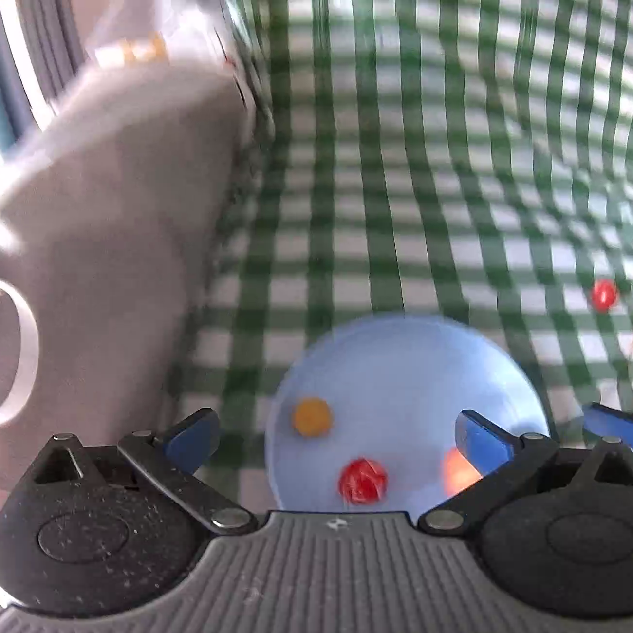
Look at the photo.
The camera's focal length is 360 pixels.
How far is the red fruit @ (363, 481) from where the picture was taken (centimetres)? 20.3
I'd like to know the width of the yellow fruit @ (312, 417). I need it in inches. 1.1
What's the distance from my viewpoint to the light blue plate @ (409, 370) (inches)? 10.5
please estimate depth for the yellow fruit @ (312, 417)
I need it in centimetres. 23.1
